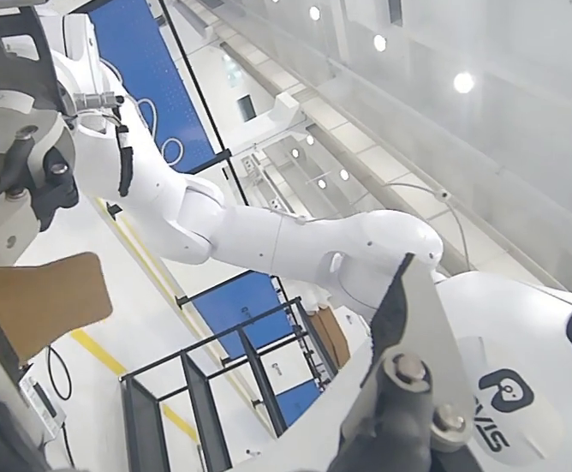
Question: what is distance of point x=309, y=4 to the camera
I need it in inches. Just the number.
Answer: 233.2

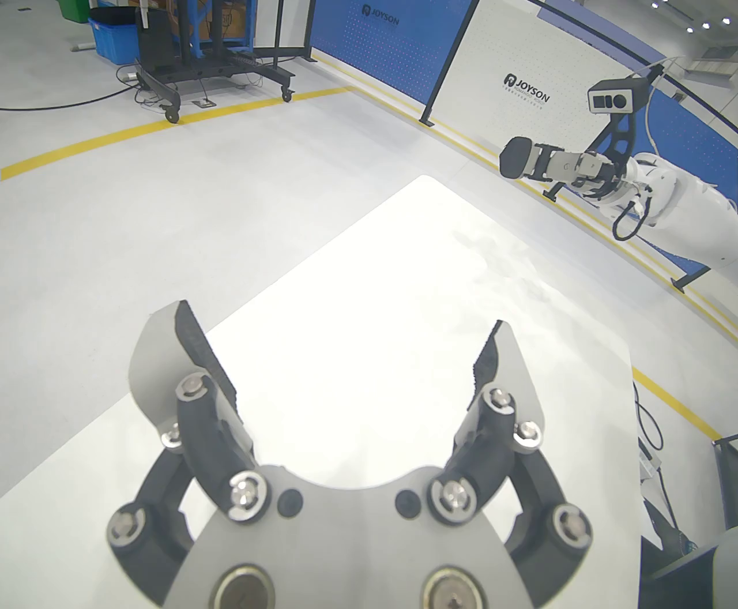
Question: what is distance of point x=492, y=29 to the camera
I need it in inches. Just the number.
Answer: 79.9

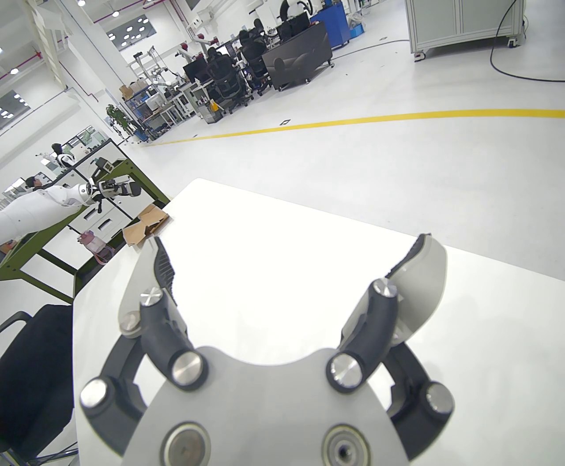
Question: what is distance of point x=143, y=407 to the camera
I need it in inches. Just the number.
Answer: 2.4

